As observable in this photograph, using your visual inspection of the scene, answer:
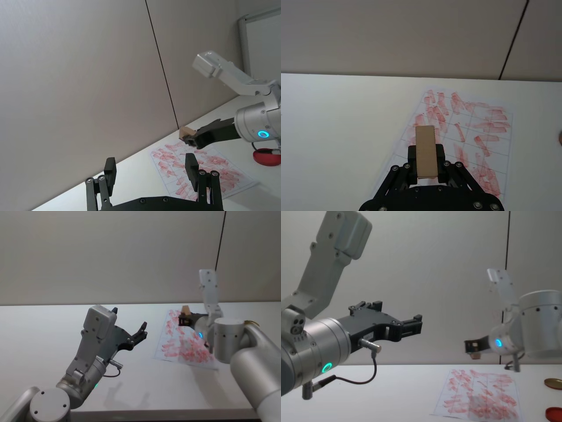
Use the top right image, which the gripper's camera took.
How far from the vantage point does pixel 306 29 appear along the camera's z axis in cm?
38.4

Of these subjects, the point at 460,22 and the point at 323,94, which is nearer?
the point at 460,22

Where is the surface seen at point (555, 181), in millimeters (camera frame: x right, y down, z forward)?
(207, 117, 264)

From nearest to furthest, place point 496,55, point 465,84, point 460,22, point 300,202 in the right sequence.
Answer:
1. point 300,202
2. point 460,22
3. point 496,55
4. point 465,84

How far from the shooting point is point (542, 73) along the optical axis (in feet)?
1.27

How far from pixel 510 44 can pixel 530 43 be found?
0.04 m

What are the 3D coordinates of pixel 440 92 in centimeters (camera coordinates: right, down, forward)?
(4.5, -3.1, 39.7)

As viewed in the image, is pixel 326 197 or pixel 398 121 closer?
pixel 326 197

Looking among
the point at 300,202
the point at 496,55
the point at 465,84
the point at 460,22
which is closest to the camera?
the point at 300,202

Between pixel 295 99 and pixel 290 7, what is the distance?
0.20m

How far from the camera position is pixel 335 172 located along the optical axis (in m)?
0.29

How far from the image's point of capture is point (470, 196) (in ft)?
0.36

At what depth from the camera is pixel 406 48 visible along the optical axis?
38.7 cm

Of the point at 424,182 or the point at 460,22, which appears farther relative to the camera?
the point at 460,22

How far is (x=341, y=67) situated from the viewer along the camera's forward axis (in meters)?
0.46

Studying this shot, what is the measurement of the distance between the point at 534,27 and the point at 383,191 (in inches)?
14.40

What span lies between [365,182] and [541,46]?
1.361 feet

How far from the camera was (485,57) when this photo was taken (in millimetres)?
376

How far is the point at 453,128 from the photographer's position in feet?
1.10

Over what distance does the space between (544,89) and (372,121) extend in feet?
1.25

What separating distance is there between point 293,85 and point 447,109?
1.317 ft

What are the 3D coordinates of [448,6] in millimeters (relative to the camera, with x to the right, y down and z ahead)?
(49, -178, 307)

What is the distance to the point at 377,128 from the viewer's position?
34.6 cm
